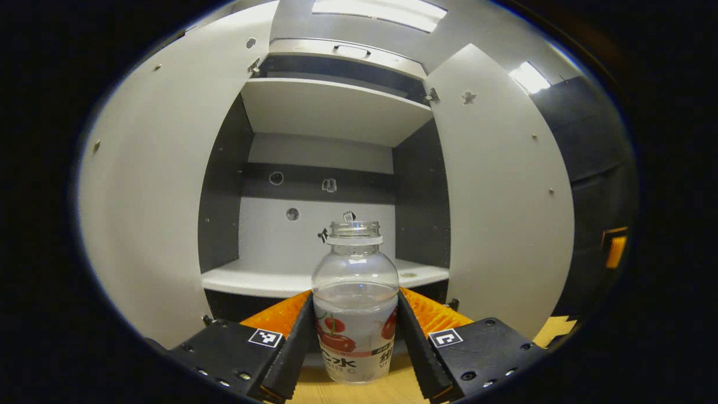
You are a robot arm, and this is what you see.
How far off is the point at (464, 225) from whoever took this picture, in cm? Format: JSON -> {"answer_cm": 31.5}
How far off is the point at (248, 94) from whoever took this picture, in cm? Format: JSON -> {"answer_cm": 30.9}
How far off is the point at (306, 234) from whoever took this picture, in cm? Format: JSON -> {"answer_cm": 49.6}
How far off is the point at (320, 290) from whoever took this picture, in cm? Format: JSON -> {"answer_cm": 10.4}
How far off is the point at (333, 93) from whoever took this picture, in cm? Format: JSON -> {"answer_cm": 35.6}
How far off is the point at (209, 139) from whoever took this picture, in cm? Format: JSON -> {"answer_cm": 19.9}
